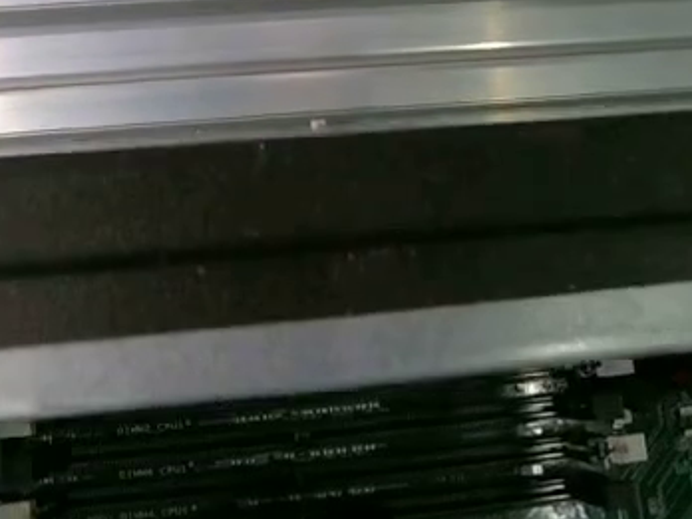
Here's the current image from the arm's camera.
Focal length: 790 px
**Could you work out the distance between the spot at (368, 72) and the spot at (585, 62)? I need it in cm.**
About 7.2 centimeters

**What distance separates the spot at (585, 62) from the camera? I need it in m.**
About 0.256 meters

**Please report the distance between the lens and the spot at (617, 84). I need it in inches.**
About 10.1 inches

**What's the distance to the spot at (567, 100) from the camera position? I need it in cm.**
About 25.3 centimeters

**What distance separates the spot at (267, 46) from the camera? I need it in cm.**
About 24.3 centimeters

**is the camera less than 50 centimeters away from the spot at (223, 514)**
Yes

